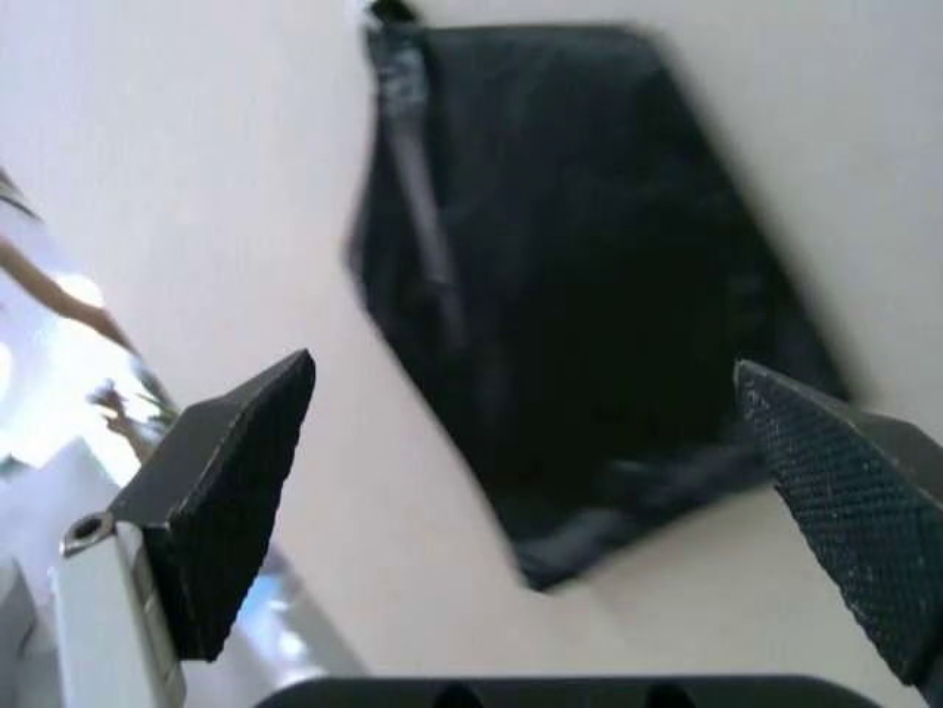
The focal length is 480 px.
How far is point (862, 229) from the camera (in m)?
0.337
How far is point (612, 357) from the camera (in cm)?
38.2
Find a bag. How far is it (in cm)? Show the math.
Position in the image: (568, 273)
Edges: (390, 345), (715, 158)
Size in pixels = sqrt((715 - 390)**2 + (345 - 158)**2) = 375 px
Actual size ~ 29.3 cm
Distance = focal length * actual size / size in pixels = 480 * 29.3 / 375 = 37.5 cm
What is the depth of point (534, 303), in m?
0.392
